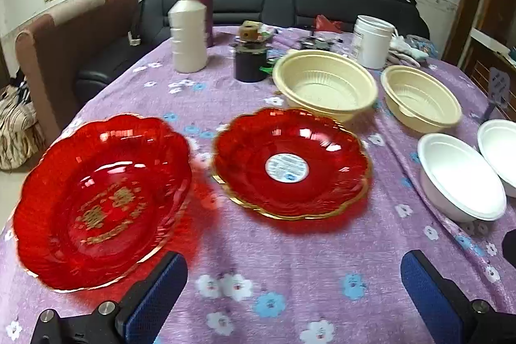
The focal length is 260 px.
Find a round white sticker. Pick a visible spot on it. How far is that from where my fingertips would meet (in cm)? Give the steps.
Where the fingertips would meet: pixel (293, 244), depth ≈ 13.1 cm
Round white sticker: pixel (290, 163), depth ≈ 28.2 cm
Ahead = object depth - fingertip depth = 28.2 - 13.1 = 15.1 cm
Right of the fingertips ≈ -0.3 cm
Down from the fingertips ≈ -5.1 cm
Distance = √(ahead² + right² + down²) = √(15.1² + (-0.3)² + (-5.1)²) = 15.9 cm
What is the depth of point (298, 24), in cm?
127.3
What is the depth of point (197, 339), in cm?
14.9
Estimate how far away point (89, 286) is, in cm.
12.7
